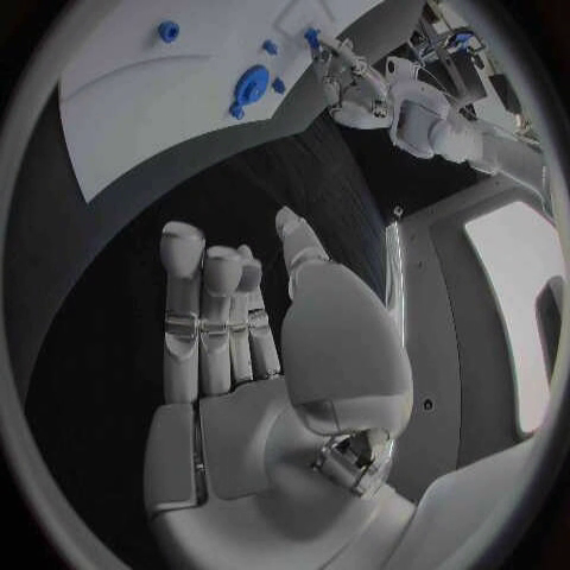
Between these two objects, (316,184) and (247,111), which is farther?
(316,184)

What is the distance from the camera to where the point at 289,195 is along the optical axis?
2.748 ft

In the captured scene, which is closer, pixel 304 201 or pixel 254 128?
pixel 254 128

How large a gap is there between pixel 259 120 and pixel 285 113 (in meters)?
0.115

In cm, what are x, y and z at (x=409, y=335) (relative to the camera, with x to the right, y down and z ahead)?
(137.8, 43.9, 136.2)

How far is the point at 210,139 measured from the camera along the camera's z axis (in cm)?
22.7

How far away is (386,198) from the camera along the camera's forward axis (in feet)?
7.643

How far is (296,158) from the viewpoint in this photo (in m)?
0.985

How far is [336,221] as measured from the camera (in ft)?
3.688

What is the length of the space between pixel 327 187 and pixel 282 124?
89.4 cm

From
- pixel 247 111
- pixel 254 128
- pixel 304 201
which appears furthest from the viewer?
pixel 304 201

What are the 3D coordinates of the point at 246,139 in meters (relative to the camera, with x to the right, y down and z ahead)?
(-0.084, -0.288, 0.332)

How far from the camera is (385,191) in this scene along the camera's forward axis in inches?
89.92

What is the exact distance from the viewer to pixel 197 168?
0.874ft

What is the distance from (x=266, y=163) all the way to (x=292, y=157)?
29.2 centimetres

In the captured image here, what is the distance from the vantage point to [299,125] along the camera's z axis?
1.689ft

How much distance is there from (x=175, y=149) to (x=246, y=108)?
0.445 ft

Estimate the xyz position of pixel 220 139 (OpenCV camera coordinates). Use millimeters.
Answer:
(-117, -225, 250)

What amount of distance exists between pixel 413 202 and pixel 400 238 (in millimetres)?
663

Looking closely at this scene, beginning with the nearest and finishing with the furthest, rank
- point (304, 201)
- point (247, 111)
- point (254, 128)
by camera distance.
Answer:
1. point (247, 111)
2. point (254, 128)
3. point (304, 201)

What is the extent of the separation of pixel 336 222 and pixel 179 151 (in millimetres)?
1115

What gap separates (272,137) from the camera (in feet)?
1.439
